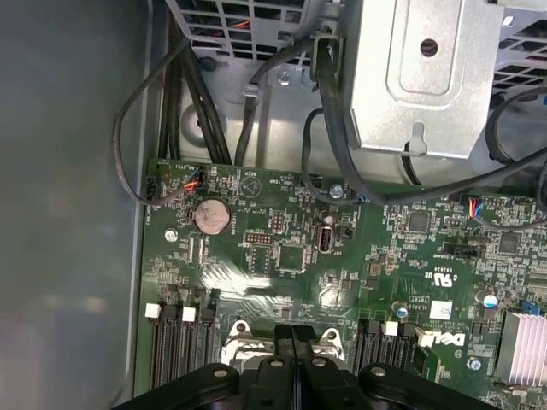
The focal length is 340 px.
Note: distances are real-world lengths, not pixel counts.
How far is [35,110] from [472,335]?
9.94 inches

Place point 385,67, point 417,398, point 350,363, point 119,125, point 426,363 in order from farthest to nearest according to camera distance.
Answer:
point 350,363, point 426,363, point 119,125, point 385,67, point 417,398

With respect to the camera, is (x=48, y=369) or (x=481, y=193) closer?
(x=48, y=369)

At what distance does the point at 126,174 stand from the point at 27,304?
0.085 metres

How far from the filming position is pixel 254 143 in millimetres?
213

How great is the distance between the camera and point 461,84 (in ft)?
0.380

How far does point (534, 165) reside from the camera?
203 millimetres

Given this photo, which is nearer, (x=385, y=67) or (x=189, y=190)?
(x=385, y=67)

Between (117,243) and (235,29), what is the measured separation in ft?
0.396

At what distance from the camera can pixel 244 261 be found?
0.205 meters

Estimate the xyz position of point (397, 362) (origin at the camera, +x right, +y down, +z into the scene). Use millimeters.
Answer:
(78, 95, 210)

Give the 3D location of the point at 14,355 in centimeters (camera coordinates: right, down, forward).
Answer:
(-7.8, 4.4, 10.2)

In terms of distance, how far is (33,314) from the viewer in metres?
0.108

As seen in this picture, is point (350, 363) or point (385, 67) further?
point (350, 363)

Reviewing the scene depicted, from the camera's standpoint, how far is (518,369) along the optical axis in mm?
206

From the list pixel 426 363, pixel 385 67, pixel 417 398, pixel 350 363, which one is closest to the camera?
pixel 417 398

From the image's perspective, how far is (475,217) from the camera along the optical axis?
0.187m

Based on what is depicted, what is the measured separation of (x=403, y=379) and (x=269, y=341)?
0.367ft

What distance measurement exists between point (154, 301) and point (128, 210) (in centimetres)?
6.0

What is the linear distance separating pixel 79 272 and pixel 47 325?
0.024 m

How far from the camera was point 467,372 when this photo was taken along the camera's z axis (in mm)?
215

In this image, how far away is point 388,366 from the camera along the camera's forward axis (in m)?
0.109

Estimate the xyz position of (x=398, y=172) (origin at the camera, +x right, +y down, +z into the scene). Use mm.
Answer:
(80, -24, 214)
